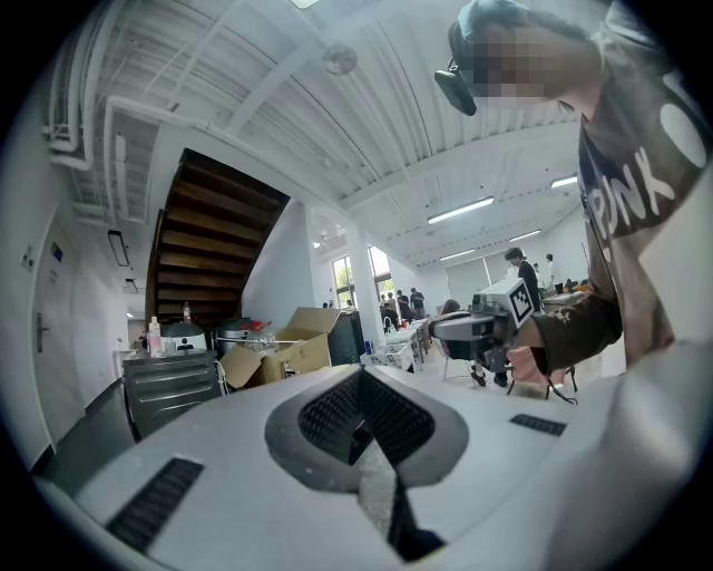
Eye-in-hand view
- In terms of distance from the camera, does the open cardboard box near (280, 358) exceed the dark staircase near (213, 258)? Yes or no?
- no
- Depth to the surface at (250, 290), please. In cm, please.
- 237 centimeters
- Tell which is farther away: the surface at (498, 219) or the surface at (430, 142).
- the surface at (498, 219)
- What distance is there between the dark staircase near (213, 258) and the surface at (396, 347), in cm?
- 257 centimeters
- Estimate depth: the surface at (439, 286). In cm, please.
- 590 centimeters
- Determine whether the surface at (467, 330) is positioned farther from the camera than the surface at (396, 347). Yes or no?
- no
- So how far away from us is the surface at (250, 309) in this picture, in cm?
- 235 centimeters
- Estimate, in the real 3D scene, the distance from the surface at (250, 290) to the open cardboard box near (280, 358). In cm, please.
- 189 centimeters
